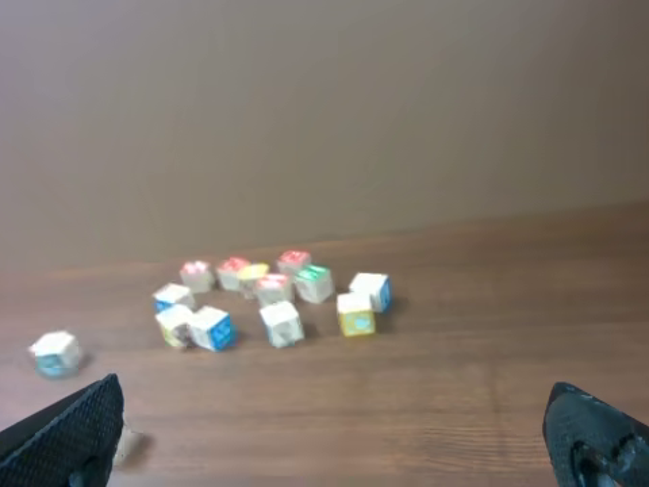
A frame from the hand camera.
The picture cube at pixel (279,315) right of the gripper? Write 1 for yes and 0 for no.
0
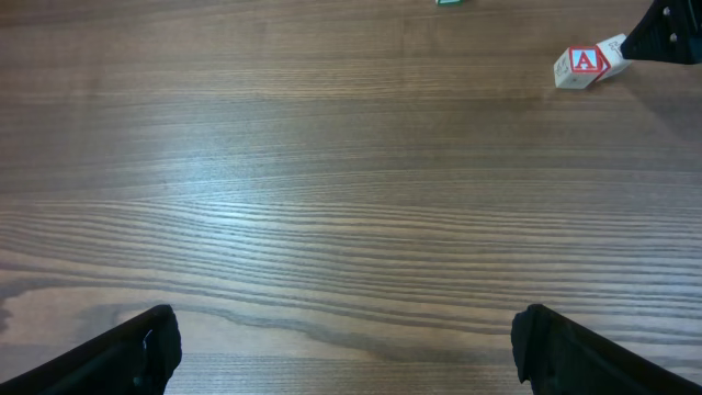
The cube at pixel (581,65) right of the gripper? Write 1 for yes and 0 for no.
1
